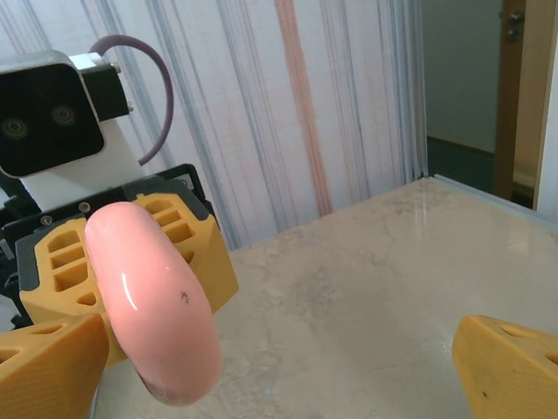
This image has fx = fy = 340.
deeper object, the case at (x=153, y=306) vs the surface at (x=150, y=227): the surface at (x=150, y=227)
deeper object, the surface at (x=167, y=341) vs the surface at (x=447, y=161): the surface at (x=447, y=161)
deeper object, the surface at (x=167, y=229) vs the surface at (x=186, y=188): the surface at (x=186, y=188)
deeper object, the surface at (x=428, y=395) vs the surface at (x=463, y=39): the surface at (x=463, y=39)
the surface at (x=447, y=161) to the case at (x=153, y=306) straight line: 3032 mm
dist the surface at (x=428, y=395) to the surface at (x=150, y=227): 372 mm
